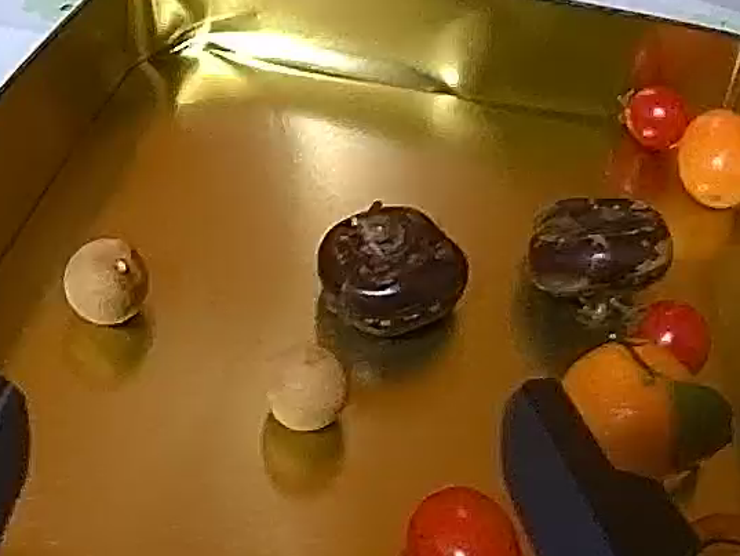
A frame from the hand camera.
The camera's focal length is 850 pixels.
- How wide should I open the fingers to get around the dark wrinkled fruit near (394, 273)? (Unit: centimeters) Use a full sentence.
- The span of the dark wrinkled fruit near (394, 273) from edge to edge is 4.3 centimeters.
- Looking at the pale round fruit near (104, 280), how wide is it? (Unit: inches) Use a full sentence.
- A gripper closing on the pale round fruit near (104, 280) needs an opening of about 1.0 inches.
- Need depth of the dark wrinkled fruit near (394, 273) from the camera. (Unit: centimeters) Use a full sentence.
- The distance from the camera to the dark wrinkled fruit near (394, 273) is 24.6 centimeters.
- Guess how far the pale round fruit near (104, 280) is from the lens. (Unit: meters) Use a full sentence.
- The pale round fruit near (104, 280) lies at roughly 0.249 meters from the camera.
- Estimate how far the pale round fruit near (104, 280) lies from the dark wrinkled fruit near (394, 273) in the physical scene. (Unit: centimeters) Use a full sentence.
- Measured point to point, the dark wrinkled fruit near (394, 273) and the pale round fruit near (104, 280) are 8.6 centimeters apart.
